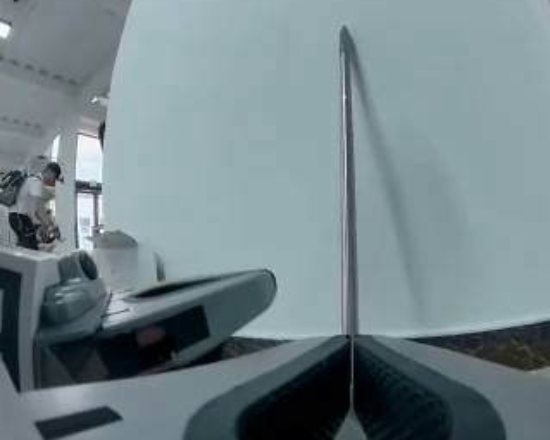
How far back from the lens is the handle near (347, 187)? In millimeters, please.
Approximately 474 millimeters.

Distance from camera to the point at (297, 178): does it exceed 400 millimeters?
Yep.

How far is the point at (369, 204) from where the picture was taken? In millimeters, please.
Approximately 459 millimeters.

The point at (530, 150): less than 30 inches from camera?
Yep.

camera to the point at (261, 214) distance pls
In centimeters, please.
Approximately 59.2 centimeters.

